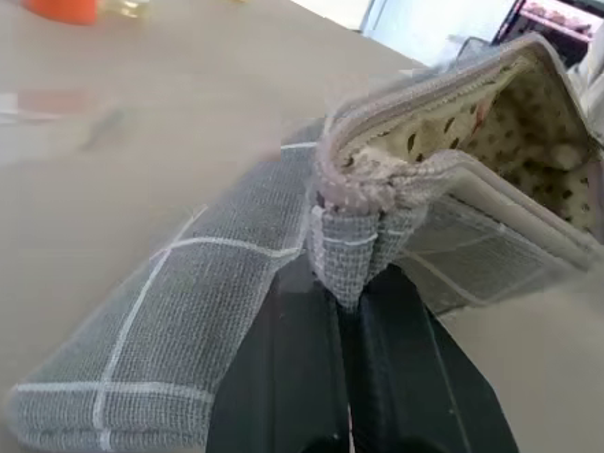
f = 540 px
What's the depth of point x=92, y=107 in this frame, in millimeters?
273mm from the camera.
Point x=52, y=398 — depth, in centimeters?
Maybe 11.4cm.
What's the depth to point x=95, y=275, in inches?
It's 6.7in away.
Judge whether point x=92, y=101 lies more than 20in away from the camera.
no
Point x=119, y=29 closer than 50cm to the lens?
yes
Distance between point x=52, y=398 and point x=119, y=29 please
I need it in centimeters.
~35.2cm
